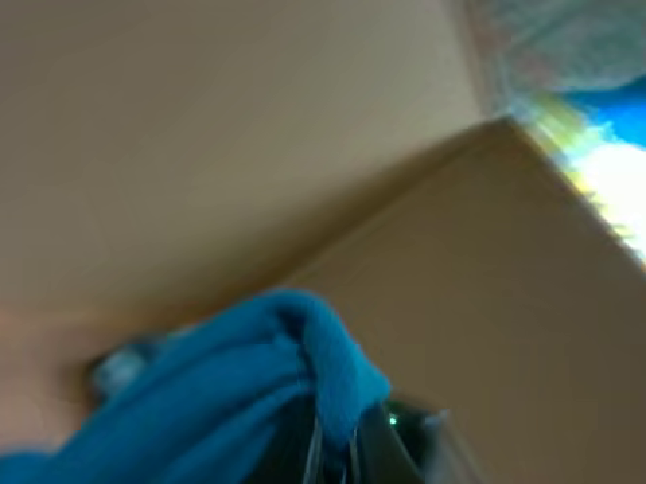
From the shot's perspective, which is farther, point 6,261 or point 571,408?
point 571,408

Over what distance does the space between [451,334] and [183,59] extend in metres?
0.676

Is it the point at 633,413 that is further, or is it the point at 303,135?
the point at 633,413

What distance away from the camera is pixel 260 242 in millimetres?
854

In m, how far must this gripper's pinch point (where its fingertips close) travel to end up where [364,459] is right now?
0.035

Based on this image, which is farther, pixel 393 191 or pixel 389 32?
pixel 393 191

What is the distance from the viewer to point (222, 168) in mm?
623

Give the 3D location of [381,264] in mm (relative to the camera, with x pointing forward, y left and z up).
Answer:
(939, -127, -48)

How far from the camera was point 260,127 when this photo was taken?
0.592 metres

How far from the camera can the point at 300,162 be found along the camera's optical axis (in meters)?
0.702

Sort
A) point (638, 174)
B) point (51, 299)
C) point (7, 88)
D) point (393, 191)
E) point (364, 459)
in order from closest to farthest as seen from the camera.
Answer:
point (364, 459)
point (7, 88)
point (51, 299)
point (393, 191)
point (638, 174)

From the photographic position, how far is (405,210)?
36.59 inches

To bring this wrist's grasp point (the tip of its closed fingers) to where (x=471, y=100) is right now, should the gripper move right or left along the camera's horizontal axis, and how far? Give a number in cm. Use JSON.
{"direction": "right", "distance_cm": 27.6}

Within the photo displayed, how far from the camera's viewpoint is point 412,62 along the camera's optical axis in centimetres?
63.4

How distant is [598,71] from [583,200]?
1271 millimetres

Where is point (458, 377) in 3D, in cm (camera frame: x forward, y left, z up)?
(83.5, -26.3, -26.2)

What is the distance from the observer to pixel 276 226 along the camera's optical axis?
2.738 feet

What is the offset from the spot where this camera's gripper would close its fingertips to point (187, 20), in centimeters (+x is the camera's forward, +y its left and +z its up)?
(32.3, 13.1, 24.4)

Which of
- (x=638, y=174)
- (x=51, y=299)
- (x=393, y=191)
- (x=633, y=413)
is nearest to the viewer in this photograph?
(x=51, y=299)

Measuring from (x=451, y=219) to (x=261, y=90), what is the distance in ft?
1.656

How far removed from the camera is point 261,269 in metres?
0.956

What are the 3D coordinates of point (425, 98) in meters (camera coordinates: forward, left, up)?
(0.732, -0.175, 0.243)

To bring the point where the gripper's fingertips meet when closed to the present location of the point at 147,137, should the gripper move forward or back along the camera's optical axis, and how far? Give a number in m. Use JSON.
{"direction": "forward", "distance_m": 0.417}

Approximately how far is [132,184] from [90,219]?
7.6 centimetres

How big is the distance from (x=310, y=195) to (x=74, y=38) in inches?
18.47

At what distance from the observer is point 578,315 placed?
772mm

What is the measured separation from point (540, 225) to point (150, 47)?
720mm
